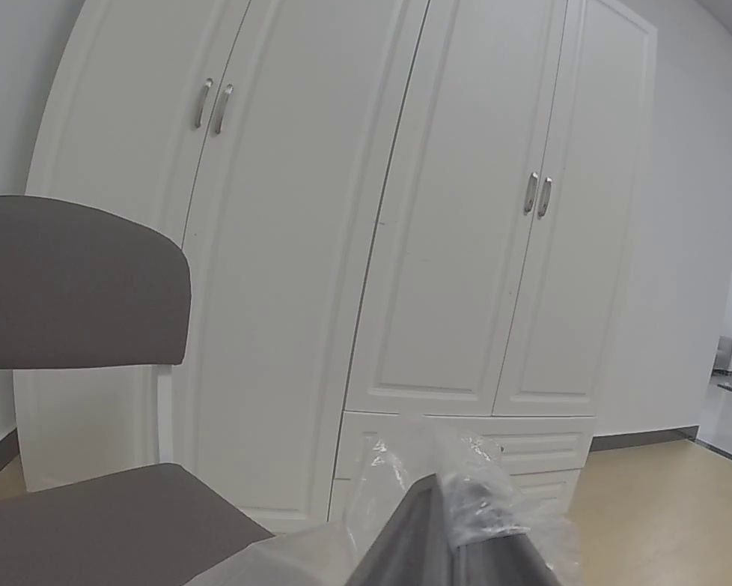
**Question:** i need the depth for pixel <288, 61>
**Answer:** Approx. 77.6 centimeters.

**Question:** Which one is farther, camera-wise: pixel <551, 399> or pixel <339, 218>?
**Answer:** Pixel <551, 399>.

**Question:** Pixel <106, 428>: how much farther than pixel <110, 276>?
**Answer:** Approx. 31.8 centimeters.

